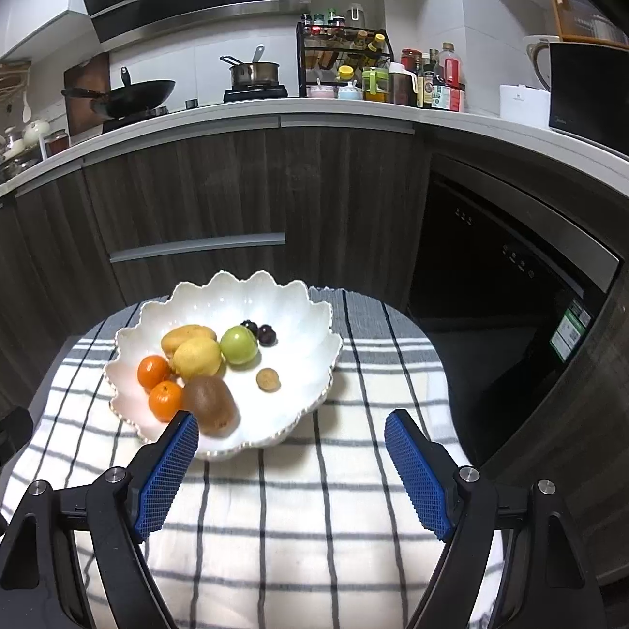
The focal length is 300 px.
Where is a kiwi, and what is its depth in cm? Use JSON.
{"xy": [210, 403], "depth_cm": 28.7}
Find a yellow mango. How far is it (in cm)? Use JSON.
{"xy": [185, 336], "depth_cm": 37.4}
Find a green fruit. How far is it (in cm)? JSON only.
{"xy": [239, 345], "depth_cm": 35.5}
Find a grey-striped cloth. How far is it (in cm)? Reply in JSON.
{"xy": [311, 523], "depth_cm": 23.7}
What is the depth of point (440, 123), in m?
0.49
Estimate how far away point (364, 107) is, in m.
0.56
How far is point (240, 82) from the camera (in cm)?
69.6
